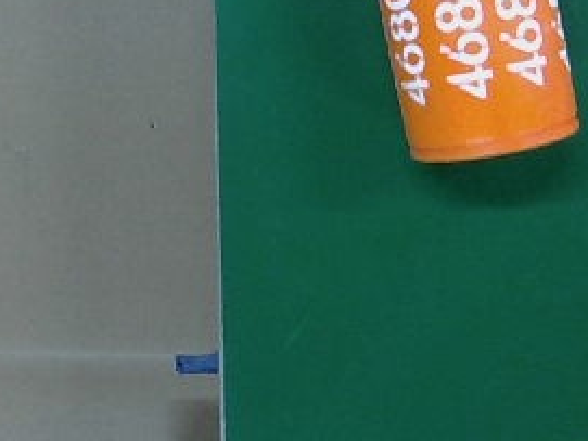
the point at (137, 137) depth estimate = 37 centimetres
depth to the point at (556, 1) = 28 centimetres
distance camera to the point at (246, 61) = 29 centimetres
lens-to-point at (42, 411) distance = 39 centimetres
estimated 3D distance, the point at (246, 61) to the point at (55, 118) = 11 centimetres
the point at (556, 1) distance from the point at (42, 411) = 24 centimetres
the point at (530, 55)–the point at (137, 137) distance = 16 centimetres
